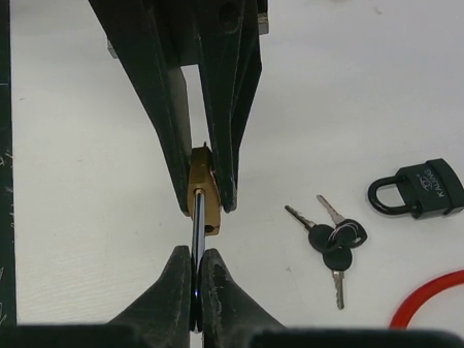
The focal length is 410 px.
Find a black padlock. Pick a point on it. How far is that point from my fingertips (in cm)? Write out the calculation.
Where the fingertips would meet: pixel (198, 258), depth ≈ 14.9 cm
Black padlock: pixel (429, 187), depth ≈ 38.9 cm
Forward = object depth − fingertip depth = 38.9 − 14.9 = 24.0 cm
Right of the fingertips ≈ 22.3 cm
Down from the fingertips ≈ -3.9 cm
Straight-line distance = √(forward² + right² + down²) = √(24.0² + 22.3² + (-3.9)²) = 33.0 cm
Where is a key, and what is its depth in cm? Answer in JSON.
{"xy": [349, 233], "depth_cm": 37.7}
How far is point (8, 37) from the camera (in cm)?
49.8
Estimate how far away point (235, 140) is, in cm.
19.2
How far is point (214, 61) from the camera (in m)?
0.15
